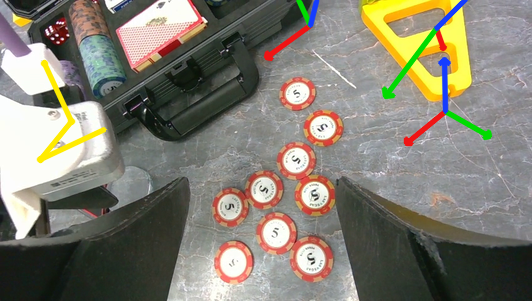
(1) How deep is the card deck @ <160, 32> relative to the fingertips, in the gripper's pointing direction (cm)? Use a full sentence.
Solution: The card deck @ <160, 32> lies ahead of the gripper tips, along the gripper axis, by 19.6 cm.
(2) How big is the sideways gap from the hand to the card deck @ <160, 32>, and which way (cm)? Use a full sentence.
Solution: The lateral move that lines the hand up with the card deck @ <160, 32> is 10.9 cm to the left.
